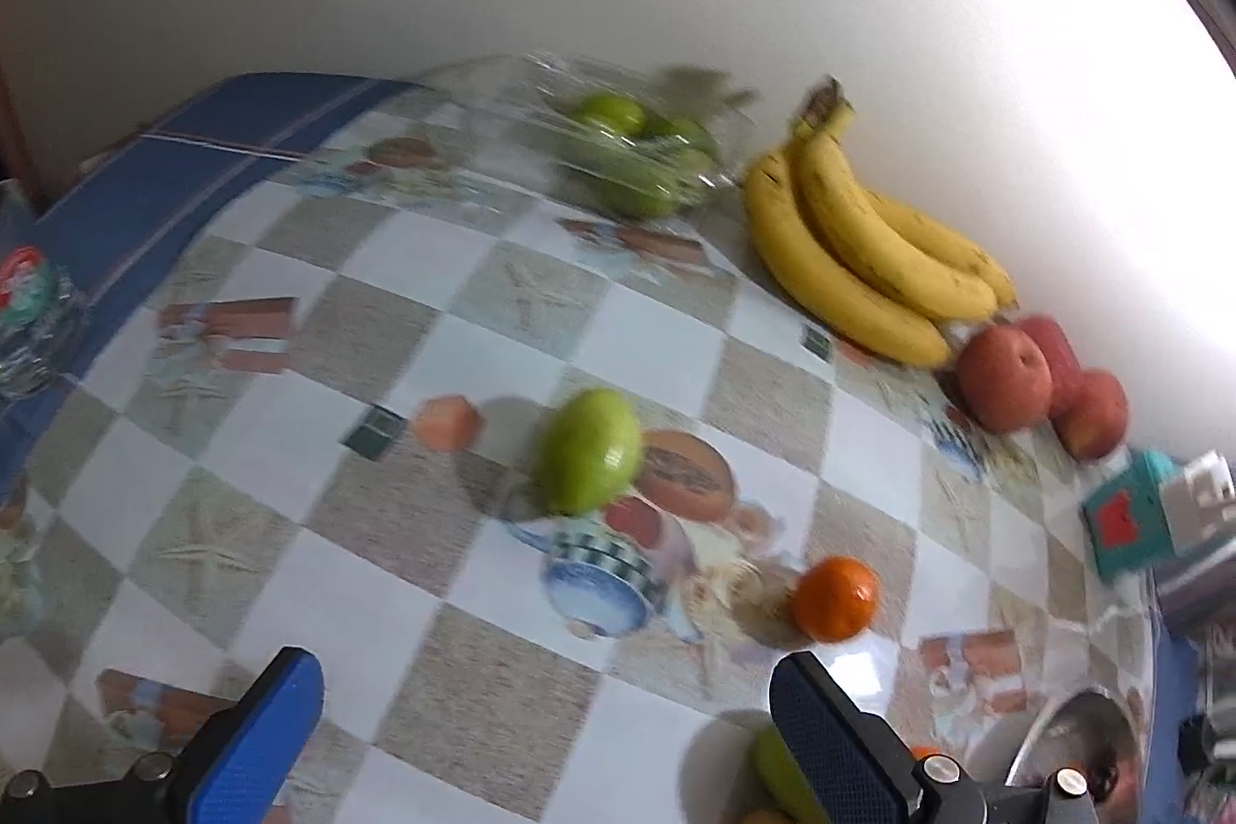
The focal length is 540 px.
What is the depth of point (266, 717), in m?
0.082
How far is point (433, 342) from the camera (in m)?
0.247
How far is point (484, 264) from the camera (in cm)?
26.9
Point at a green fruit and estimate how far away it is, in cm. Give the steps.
Location: (588, 451)
Endpoints: (536, 471), (640, 430)
Apparent size = √((640 - 536)² + (471 - 430)²) = 112 px
Real size ≈ 4.3 cm
Depth = focal length · real size / apparent size = 540 · 4.3 / 112 = 20.7 cm
